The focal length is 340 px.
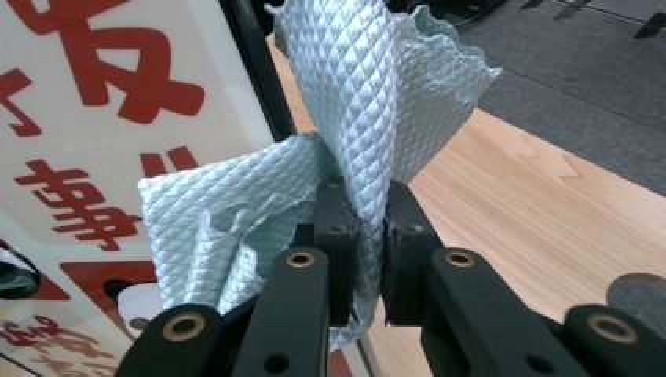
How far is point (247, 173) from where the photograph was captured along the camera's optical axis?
9.0 cm

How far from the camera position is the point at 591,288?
0.242m

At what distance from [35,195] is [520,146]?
1.138ft

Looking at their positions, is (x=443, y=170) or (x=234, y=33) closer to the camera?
(x=234, y=33)

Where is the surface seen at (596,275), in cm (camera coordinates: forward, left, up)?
(24.5, -19.1, -6.3)

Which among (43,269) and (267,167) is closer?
(267,167)

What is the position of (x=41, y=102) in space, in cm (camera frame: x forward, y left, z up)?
(10.1, 8.7, 2.6)

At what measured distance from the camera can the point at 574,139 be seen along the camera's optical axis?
3.280 feet

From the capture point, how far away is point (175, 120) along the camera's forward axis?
0.100 metres

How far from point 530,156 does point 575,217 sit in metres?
0.067

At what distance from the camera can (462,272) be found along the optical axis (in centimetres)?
6.7

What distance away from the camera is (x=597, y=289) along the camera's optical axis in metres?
0.240

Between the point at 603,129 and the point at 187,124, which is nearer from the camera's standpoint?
the point at 187,124

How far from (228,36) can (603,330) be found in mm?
98

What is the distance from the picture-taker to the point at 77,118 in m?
0.103

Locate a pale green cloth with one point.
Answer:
(369, 101)

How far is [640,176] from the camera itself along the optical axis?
89.4 centimetres

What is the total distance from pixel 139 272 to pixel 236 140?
0.349 feet
